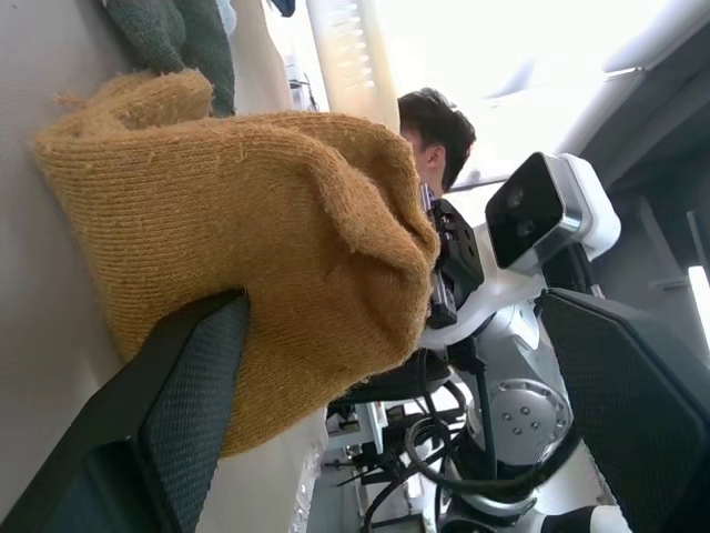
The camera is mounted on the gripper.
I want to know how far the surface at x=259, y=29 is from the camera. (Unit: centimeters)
about 43.7 centimeters

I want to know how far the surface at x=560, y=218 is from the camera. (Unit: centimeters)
about 17.0 centimeters

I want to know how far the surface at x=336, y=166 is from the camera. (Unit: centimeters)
about 8.7 centimeters

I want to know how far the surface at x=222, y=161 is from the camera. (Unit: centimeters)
about 8.3 centimeters

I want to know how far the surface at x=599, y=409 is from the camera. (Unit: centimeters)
about 7.8 centimeters

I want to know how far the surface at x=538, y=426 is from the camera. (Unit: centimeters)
about 26.9 centimeters

